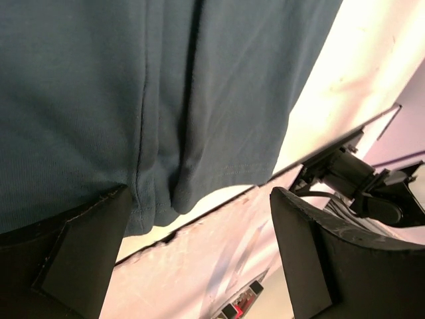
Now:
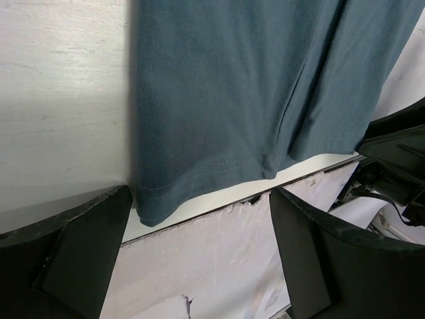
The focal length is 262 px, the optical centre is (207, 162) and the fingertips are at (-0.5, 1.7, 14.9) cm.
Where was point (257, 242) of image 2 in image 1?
[191, 262]
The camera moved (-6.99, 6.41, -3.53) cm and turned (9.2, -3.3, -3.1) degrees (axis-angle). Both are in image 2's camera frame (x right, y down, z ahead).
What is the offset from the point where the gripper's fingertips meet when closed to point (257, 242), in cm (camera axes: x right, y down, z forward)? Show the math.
Same point in image 1: (191, 262)
Lens distortion: small
With the camera's turn undone = (191, 262) rotated by (-9.2, 3.3, 3.1) degrees = (198, 313)
Disparity in y = 313 - 242 = 71 px
Pixels from centre = 313 - 162 = 151 px
Depth = (focal length · move down - pixels from centre · move ahead) / disparity = (262 · 6.41 - 151 · (-3.53)) / 71 = (1679.42 - (-533.03)) / 71 = 2212.45 / 71 = 31.2 cm
Right of the camera = (x - centre x) · depth / focal length = (257 - 207) · 31.2 / 262 = 6.0 cm
Down from the camera = (y - centre y) · depth / focal length = (242 - 162) · 31.2 / 262 = 9.5 cm
From the fingertips = (right, down, depth) - fingertips = (6.0, 9.5, 31.2) - (-0.5, 1.7, 14.9) = (6.5, 7.8, 16.3) cm
If I closed now, would that point be between the fingertips? no
